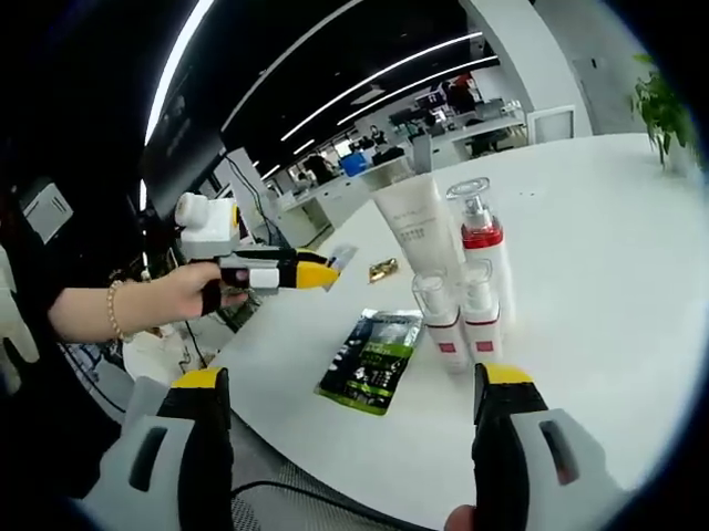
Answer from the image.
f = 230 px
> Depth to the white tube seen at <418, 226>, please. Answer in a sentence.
From where the picture was taken, the white tube seen at <418, 226> is about 20 centimetres away.
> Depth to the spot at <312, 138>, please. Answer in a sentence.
From where the picture was taken, the spot at <312, 138> is about 512 centimetres away.
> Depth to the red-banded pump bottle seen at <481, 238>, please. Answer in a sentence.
From where the picture was taken, the red-banded pump bottle seen at <481, 238> is about 17 centimetres away.
